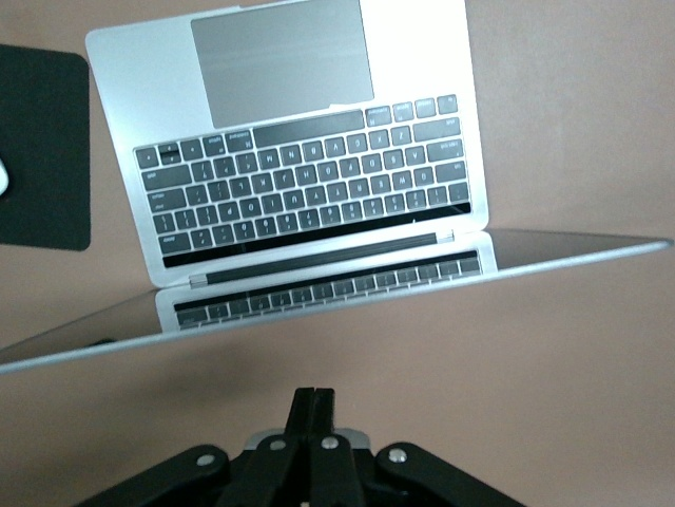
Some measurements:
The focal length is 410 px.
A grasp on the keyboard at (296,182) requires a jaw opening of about 0.099 m.
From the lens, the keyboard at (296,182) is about 0.347 m away.
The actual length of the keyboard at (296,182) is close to 0.272 m.
